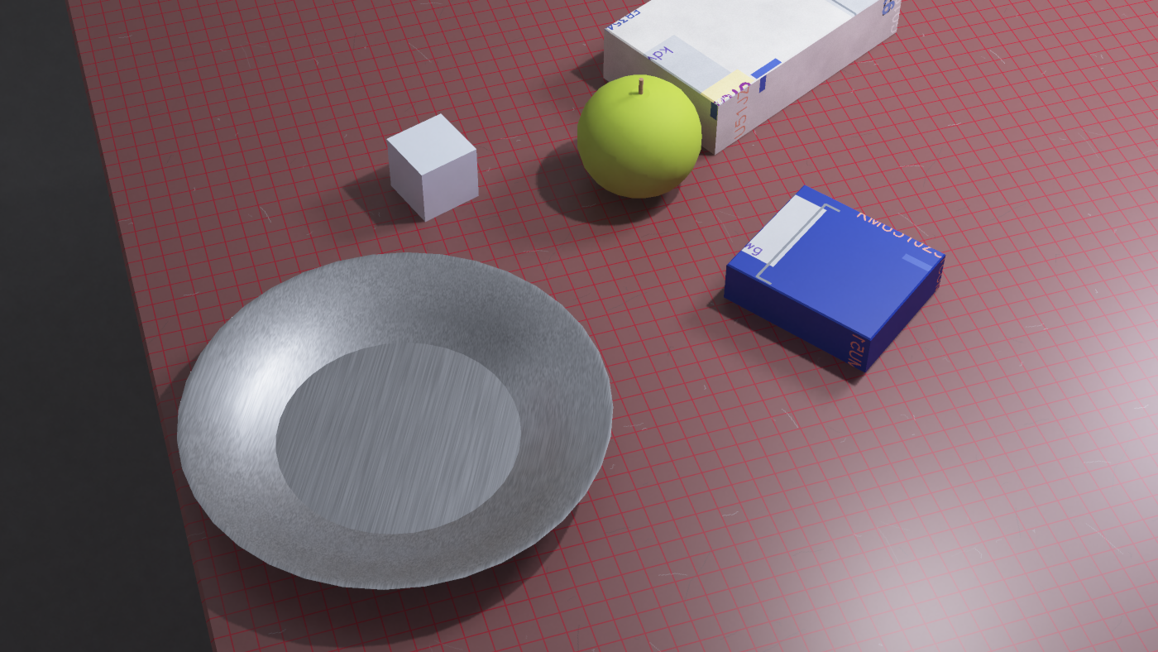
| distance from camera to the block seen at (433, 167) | 43 in |
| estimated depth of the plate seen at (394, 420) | 40 in |
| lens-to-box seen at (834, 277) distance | 41 in |
